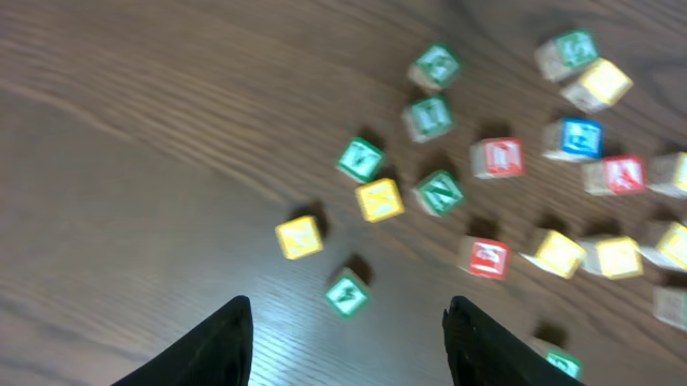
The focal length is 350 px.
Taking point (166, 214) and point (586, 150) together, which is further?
point (166, 214)

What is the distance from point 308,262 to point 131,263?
170mm

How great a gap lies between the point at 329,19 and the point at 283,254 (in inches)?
9.05

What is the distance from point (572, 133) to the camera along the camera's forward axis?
0.298m

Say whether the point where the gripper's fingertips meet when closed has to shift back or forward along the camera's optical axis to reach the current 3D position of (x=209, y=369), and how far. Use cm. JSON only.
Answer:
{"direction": "back", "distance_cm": 2.7}

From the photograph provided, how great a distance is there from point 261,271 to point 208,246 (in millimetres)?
56

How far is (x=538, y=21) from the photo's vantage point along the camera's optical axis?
332mm

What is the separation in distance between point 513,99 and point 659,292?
0.729 feet

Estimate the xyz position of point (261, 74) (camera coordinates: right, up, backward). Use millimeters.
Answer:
(-81, 115, -335)

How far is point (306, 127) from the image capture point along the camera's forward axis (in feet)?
1.090

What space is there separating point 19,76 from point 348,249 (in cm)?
36.4

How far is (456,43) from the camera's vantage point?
333mm

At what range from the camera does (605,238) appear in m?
0.302

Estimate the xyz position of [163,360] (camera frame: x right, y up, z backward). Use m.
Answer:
(-0.032, -0.030, -0.061)

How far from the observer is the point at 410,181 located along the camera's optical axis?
12.93 inches

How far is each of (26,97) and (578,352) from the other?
58.2 centimetres

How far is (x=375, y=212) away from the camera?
0.299m

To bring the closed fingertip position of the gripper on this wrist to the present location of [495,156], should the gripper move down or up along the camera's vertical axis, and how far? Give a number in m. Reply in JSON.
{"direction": "up", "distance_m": 0.066}

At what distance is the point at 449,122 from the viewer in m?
0.300

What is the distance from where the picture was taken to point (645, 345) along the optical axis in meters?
0.319

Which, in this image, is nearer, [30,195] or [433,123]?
[433,123]

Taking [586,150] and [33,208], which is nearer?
[586,150]

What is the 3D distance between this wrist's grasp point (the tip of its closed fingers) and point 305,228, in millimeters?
206

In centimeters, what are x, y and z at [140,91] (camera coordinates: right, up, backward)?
(-20.0, 9.9, -33.7)

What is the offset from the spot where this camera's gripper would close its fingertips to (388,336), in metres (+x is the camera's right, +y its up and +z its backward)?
(0.040, -0.099, -0.228)
